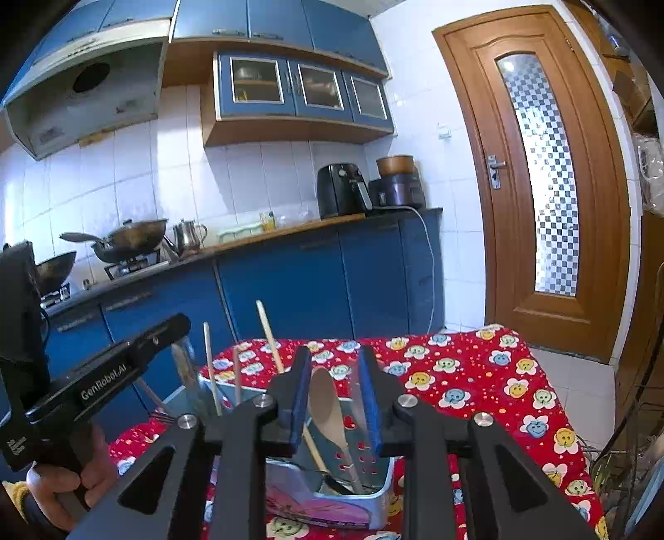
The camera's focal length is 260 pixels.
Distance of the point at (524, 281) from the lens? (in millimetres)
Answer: 1065 millimeters
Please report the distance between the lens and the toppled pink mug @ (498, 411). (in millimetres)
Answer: The camera can't see the toppled pink mug from here.
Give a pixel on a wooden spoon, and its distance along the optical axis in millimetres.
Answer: (328, 411), 157 millimeters
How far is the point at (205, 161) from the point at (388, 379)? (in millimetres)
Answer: 1316 millimeters
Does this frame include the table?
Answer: yep
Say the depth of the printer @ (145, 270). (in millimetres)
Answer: This photo doesn't show any printer.
